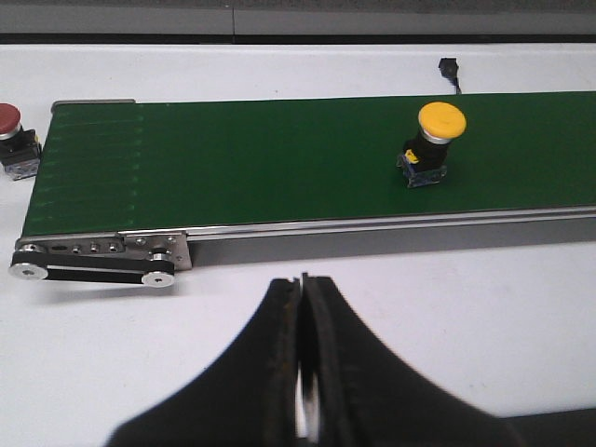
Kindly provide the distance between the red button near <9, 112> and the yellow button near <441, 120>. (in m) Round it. 0.39 meters
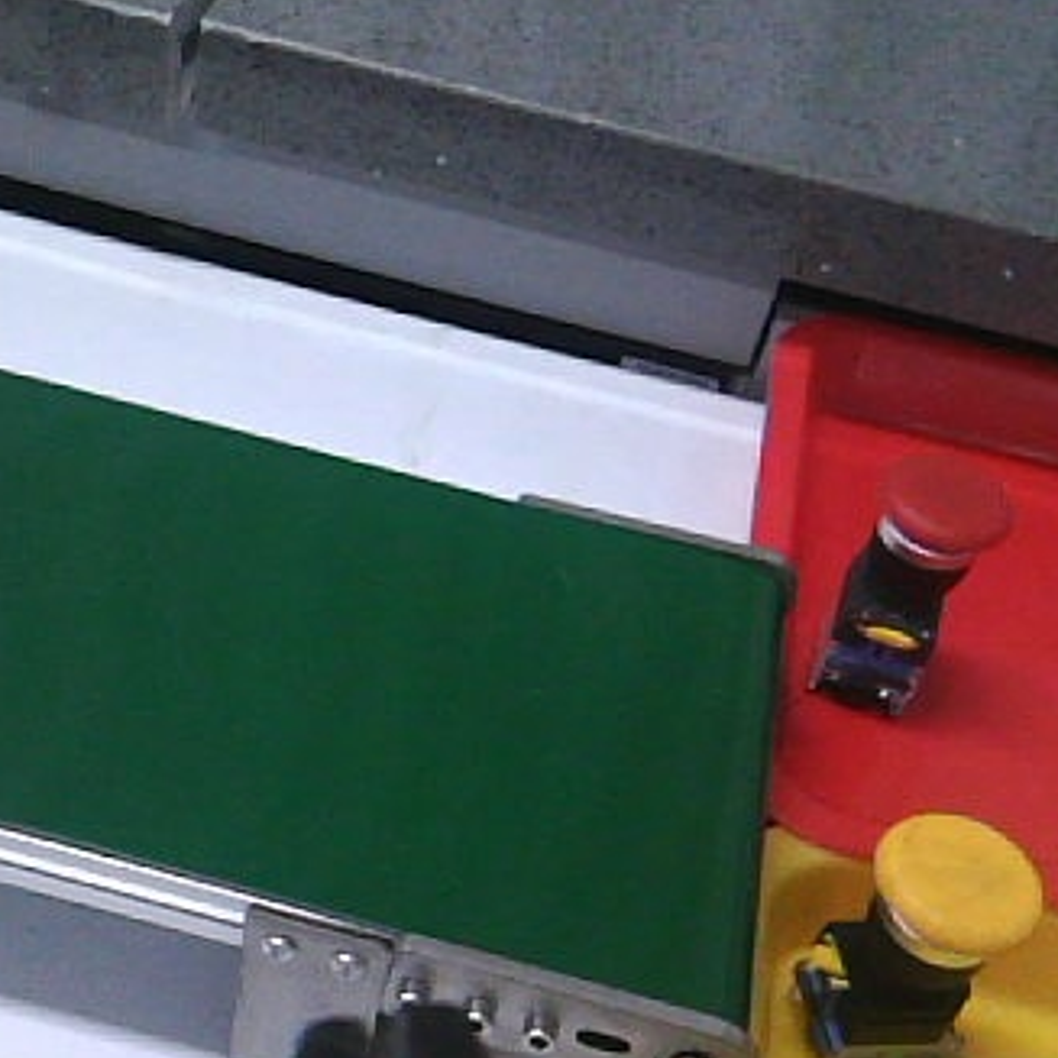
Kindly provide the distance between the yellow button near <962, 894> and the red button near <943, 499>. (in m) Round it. 0.14 meters
